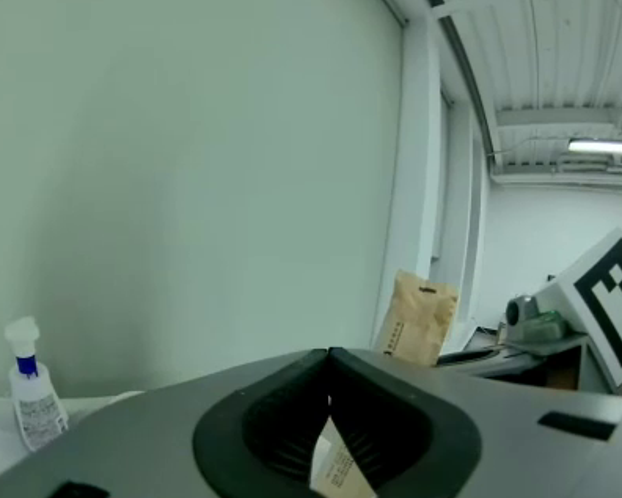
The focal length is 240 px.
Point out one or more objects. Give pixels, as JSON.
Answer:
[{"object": "white printed paper slip", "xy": [344, 486]}]

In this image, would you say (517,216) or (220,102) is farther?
(517,216)

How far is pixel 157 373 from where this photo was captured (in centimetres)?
41.4

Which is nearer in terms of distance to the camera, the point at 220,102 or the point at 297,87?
the point at 220,102

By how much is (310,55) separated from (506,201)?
339.3 cm

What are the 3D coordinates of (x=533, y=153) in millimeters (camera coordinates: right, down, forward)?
(2867, -1245, 2197)

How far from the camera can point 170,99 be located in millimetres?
378

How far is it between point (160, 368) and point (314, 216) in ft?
1.79

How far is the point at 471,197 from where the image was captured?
2007 millimetres

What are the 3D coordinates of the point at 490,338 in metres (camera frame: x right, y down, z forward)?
(2.311, 1.189, 2.488)

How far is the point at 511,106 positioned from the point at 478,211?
1.16 m

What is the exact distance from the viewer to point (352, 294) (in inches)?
34.72

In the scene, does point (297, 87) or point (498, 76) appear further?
point (498, 76)

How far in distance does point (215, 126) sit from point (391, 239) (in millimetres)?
834

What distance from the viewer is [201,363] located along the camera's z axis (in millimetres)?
484

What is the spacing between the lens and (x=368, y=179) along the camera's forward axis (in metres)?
0.88

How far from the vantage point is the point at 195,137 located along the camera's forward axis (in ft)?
1.41

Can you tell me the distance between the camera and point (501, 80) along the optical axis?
141.6cm
